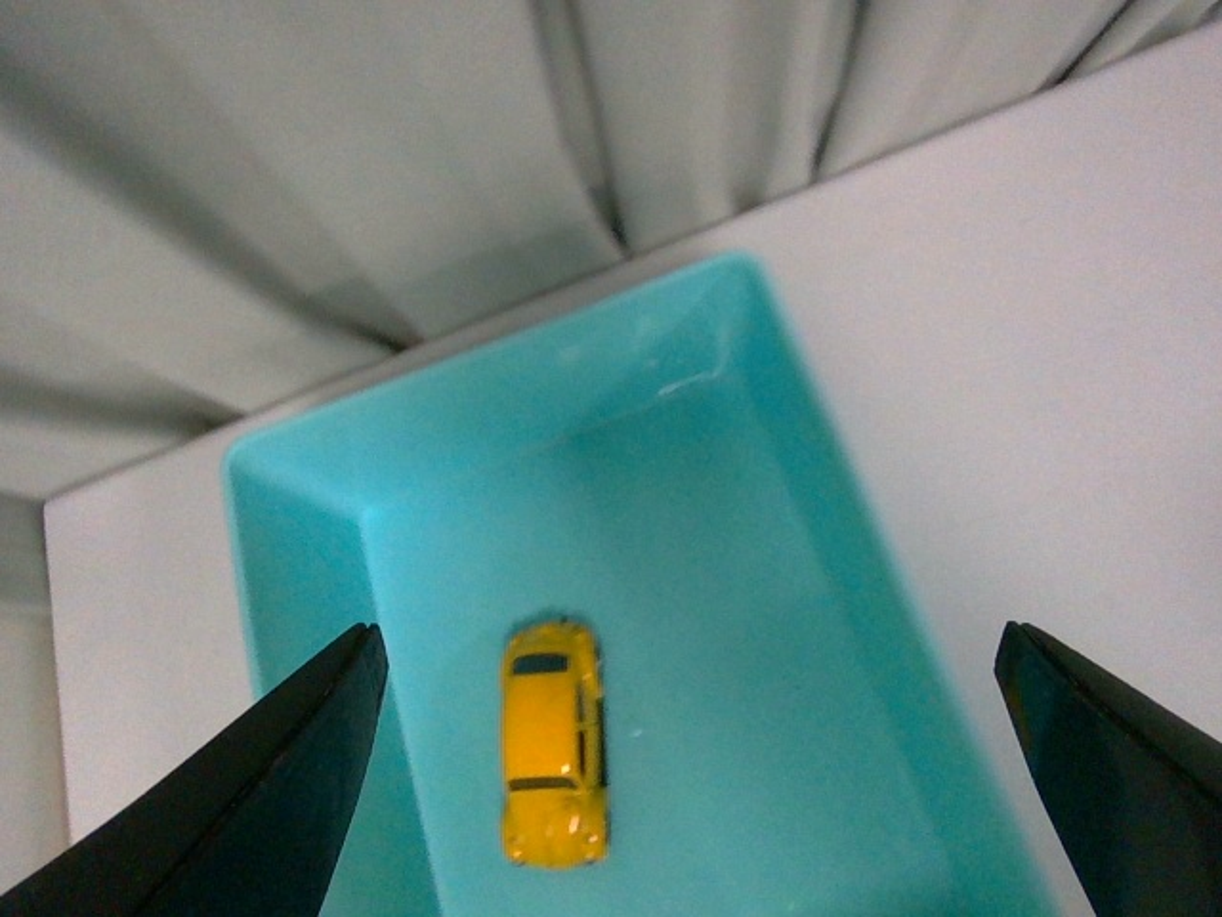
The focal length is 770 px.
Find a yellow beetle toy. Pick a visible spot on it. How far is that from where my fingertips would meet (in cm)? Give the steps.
Where the fingertips would meet: pixel (677, 630), depth ≈ 10.2 cm
Yellow beetle toy: pixel (556, 770), depth ≈ 31.5 cm
Ahead = object depth - fingertip depth = 31.5 - 10.2 = 21.3 cm
Right of the fingertips ≈ -3.1 cm
Down from the fingertips ≈ 10.4 cm
Total distance = sqrt(ahead^2 + right^2 + down^2) = sqrt(21.3^2 + (-3.1)^2 + 10.4^2) = 23.9 cm
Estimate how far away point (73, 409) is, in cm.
37.4
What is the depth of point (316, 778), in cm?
8.1
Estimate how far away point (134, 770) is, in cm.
39.5
